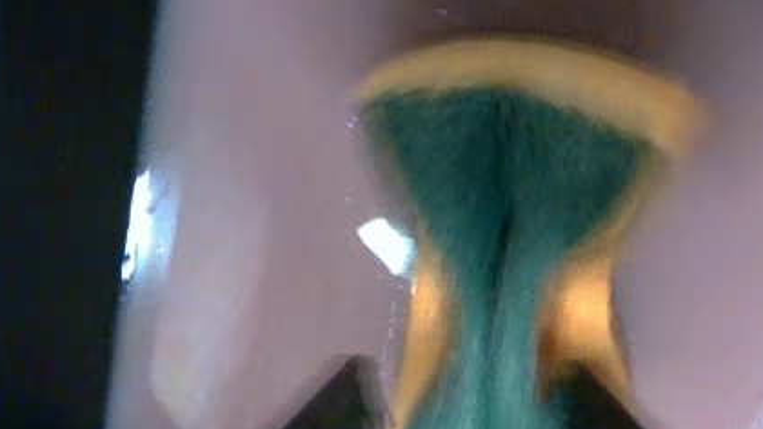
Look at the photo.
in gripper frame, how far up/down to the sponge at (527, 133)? up 38 mm
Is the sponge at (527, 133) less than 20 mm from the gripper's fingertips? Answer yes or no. no
